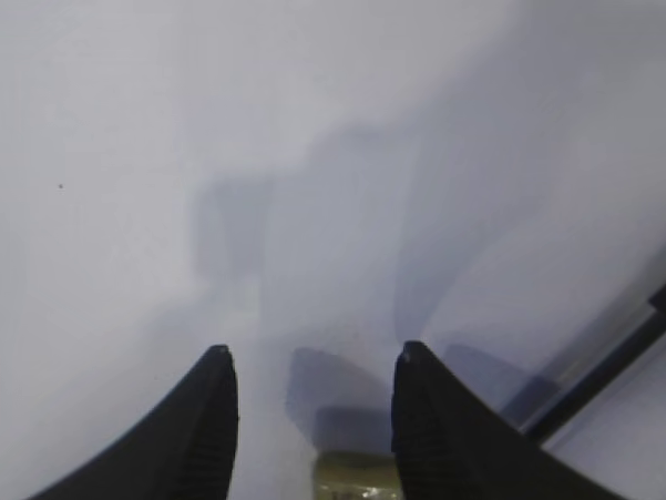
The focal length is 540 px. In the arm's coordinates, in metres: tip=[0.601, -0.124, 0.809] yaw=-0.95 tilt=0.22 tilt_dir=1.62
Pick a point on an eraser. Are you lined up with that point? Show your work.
Eraser: pixel (359, 499)
Where the gripper would land: (322, 324)
Error right in the image ≈ 0.012 m
Error up in the image ≈ -0.038 m
Image right, in the arm's axes = (cos(yaw), sin(yaw)) = (cos(-0.95), sin(-0.95)) = (0.582, -0.813)
Image up, in the arm's axes = (-sin(yaw), cos(yaw)) = (0.813, 0.582)
Move = error right × image right + error up × image up = 0.012 × (0.582, -0.813) + (-0.038) × (0.813, 0.582) = (-0.024, -0.032) m
Target = tip + move = (0.601, -0.124) + (-0.024, -0.032) = (0.577, -0.156) m
Length of the move = √((-0.024)² + (-0.032)²) = 0.040 m
Lined up (within 0.02 m)? 0.040 ≥ 0.02, so no
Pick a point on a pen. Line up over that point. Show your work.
Pen: pixel (613, 360)
Where the gripper would land: (322, 324)
Error right in the image ≈ 0.068 m
Error up in the image ≈ -0.002 m
Image right, in the arm's axes = (cos(yaw), sin(yaw)) = (cos(-0.95), sin(-0.95)) = (0.582, -0.813)
Image up, in the arm's axes = (-sin(yaw), cos(yaw)) = (0.813, 0.582)
Move = error right × image right + error up × image up = 0.068 × (0.582, -0.813) + (-0.002) × (0.813, 0.582) = (0.038, -0.056) m
Target = tip + move = (0.601, -0.124) + (0.038, -0.056) = (0.639, -0.180) m
Length of the move = √(0.038² + (-0.056)²) = 0.068 m
Lined up before the move (within 0.02 m)? 0.068 ≥ 0.02, so no
